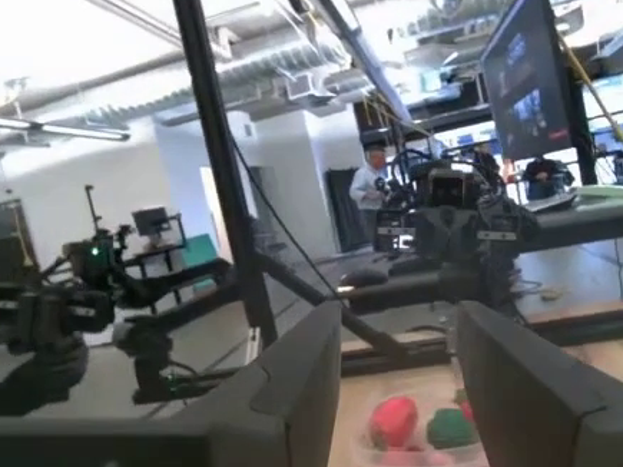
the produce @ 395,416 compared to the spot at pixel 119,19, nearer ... The produce @ 395,416.
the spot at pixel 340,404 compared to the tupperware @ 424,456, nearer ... The tupperware @ 424,456.
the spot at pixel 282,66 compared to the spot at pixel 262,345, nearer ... The spot at pixel 262,345.
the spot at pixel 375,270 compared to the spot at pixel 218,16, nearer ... The spot at pixel 375,270.
